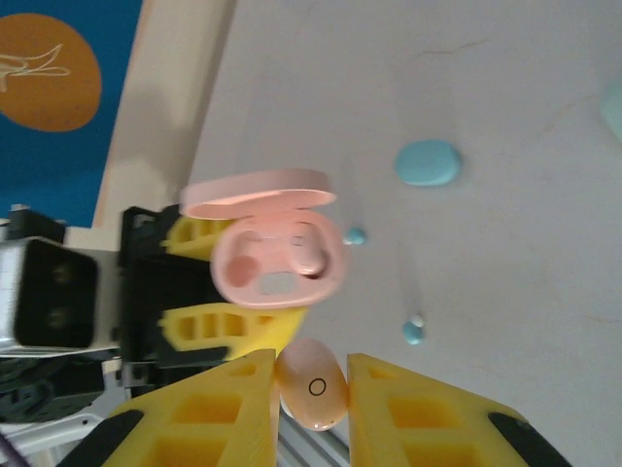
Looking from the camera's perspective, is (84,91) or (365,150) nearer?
(365,150)

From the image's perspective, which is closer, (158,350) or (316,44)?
(158,350)

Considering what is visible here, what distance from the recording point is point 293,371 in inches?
3.25

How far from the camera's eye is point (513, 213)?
31.6 centimetres

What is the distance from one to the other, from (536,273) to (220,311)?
25.7 centimetres

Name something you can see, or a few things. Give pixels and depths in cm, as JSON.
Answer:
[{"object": "pink earbud", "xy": [314, 387], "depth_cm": 8.1}]

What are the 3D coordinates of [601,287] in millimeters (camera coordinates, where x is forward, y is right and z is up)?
(270, 210, -40)

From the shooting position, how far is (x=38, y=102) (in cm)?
56.4

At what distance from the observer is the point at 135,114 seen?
0.660 meters

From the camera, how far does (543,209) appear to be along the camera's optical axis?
301 mm

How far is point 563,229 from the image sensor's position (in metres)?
0.290

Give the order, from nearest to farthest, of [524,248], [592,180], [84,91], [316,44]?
[592,180] → [524,248] → [316,44] → [84,91]

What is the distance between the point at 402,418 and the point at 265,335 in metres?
0.098

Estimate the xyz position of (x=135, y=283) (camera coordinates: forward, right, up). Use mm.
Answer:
(192, -87, -26)

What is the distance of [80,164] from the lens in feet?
2.052

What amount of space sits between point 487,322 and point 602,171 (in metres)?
0.144

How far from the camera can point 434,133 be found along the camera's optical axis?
0.374 metres

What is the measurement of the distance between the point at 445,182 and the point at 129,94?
0.554 meters
